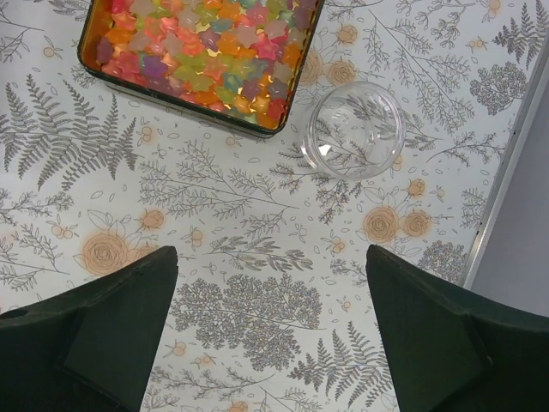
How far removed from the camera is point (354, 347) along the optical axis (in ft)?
1.21

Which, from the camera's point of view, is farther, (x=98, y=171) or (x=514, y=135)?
(x=514, y=135)

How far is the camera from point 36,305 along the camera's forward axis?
3.20 inches

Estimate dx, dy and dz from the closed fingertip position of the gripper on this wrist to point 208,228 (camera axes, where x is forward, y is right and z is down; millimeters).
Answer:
(184, -64, 0)

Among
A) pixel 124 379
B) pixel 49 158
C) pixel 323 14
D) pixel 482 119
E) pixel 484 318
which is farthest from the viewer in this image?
pixel 482 119

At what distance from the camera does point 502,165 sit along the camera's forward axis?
373 mm

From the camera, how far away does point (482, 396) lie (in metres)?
0.07

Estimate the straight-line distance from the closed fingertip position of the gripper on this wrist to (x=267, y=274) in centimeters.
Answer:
20.3

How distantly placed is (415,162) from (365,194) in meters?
0.07

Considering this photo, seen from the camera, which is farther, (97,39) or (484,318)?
(97,39)

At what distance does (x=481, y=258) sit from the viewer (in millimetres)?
386

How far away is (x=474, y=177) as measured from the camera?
0.37 meters

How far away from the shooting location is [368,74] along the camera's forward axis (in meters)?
0.34

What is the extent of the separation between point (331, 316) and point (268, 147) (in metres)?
0.19

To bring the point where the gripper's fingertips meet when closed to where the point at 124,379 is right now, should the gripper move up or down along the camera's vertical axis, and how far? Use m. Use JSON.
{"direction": "down", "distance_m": 0.030}

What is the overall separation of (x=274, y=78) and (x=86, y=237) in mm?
233

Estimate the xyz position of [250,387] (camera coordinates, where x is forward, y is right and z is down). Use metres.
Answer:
(0.357, -0.026, 0.189)

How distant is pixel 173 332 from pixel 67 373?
0.29 meters

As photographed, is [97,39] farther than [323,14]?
No

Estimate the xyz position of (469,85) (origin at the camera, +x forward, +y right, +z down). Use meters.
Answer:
(0.358, 0.209, -0.133)

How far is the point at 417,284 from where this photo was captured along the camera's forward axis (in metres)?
0.10

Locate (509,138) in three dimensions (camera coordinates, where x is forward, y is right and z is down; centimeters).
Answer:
(37.1, 26.1, -7.9)

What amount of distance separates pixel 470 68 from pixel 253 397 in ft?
1.38

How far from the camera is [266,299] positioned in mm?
349

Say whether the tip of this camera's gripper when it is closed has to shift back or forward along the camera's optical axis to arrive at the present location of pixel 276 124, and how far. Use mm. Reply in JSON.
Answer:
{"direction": "forward", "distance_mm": 170}

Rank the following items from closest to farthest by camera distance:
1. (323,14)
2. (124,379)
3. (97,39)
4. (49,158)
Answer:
1. (124,379)
2. (97,39)
3. (49,158)
4. (323,14)

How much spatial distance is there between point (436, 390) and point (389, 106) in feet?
1.03
